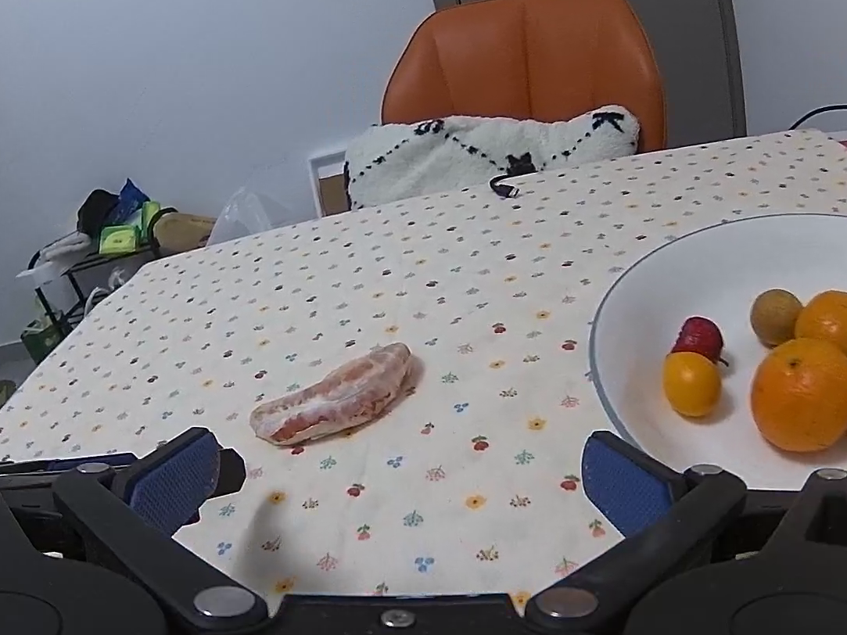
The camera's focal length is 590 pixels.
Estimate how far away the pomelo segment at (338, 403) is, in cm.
27.5
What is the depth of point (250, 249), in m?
0.54
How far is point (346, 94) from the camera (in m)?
1.66
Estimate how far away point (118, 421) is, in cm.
32.8
